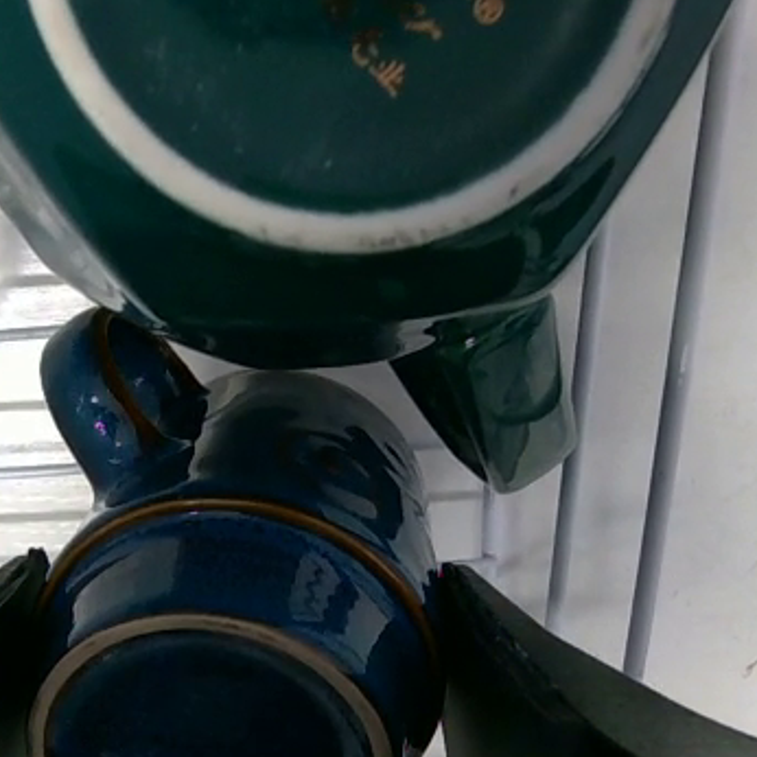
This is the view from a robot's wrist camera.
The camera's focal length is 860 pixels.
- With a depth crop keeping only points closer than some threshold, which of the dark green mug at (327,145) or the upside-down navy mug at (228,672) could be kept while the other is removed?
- the dark green mug
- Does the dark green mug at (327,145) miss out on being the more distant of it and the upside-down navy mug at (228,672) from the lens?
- yes
